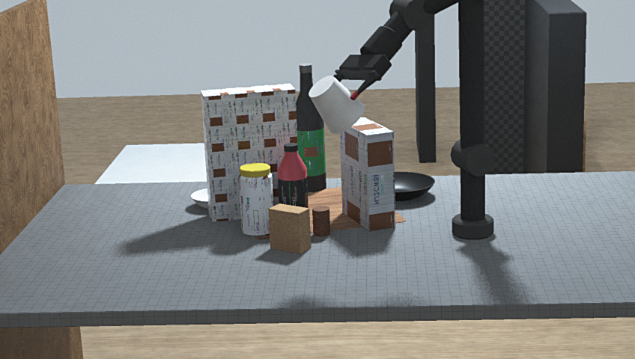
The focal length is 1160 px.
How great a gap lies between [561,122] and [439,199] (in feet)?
3.22

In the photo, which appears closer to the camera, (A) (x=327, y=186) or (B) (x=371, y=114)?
(A) (x=327, y=186)

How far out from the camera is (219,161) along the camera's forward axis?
252.0 cm

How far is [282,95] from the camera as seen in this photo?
2.51 meters

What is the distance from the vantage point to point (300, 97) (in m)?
2.71

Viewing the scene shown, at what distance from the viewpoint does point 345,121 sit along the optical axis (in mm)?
2206

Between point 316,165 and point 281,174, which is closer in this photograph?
point 281,174

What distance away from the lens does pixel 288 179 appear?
2467 millimetres

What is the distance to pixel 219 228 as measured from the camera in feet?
8.25

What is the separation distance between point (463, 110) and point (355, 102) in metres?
0.25

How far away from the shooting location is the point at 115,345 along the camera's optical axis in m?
3.54

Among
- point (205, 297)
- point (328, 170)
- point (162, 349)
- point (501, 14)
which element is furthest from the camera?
point (328, 170)

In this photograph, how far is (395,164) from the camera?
5401 mm

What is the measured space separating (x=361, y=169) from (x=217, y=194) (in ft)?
1.08

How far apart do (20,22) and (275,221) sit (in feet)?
2.48

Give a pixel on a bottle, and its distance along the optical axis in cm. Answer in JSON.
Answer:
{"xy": [292, 178], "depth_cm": 246.5}

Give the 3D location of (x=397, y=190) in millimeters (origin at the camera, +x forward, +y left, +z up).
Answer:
(2722, -188, -26)

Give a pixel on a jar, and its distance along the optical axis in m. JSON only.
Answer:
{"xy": [255, 198], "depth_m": 2.416}

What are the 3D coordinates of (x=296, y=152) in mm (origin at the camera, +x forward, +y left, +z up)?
(2478, 44, 59)
